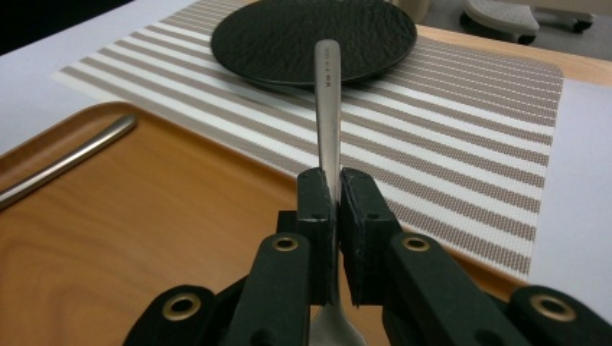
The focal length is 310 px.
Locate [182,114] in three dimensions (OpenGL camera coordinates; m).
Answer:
(-0.106, 0.050, -0.271)

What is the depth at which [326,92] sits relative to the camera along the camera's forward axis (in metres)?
0.133

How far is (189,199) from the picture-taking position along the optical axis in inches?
8.10

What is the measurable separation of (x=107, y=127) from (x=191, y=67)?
0.111m

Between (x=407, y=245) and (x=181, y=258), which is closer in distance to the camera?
(x=407, y=245)

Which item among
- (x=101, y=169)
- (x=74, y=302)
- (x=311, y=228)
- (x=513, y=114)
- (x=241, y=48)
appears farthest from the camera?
(x=241, y=48)

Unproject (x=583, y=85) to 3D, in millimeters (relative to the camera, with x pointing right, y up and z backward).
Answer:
(244, 76, -272)

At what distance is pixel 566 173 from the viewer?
0.685ft

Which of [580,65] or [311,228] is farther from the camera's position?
[580,65]

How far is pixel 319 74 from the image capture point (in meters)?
0.142

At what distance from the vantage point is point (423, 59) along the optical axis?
12.28 inches

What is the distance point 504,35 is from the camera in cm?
153.2

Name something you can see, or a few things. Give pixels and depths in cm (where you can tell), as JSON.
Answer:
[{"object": "striped placemat", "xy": [446, 130], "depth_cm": 24.2}, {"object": "wooden tray", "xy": [145, 216], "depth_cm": 19.8}, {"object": "silver knife", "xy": [65, 163], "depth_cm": 22.6}, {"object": "black plate", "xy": [311, 36]}]

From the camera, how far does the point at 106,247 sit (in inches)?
7.25

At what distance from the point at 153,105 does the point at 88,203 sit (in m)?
0.111

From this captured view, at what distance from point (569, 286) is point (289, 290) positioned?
0.588 feet

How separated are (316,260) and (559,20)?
2.161m

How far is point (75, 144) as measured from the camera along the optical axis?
248 millimetres
